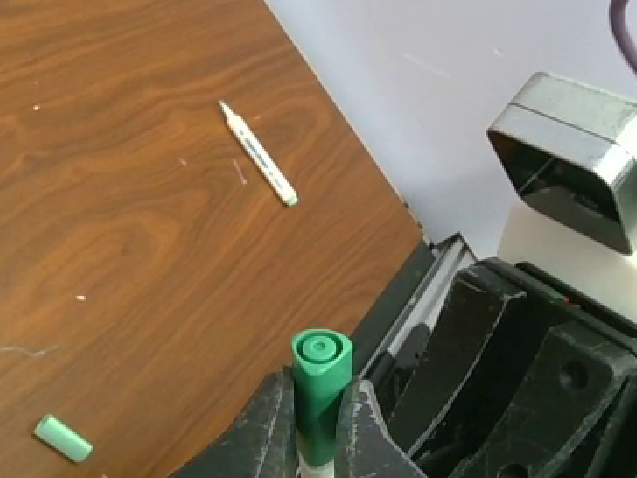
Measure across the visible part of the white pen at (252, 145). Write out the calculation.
True size ≈ 11.1 cm
Opposite edges: (221, 102), (293, 203)
Size in pixels = √((293 - 221)² + (203 - 102)²) = 124 px
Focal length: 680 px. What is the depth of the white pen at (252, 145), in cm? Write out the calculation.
Depth = focal length · true size / size in pixels = 680 · 11.1 / 124 = 60.9 cm
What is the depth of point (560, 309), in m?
0.19
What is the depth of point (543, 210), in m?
0.21
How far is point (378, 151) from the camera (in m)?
0.85
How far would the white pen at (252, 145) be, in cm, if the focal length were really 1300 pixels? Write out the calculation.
Depth = focal length · true size / size in pixels = 1300 · 11.1 / 124 = 116.4 cm
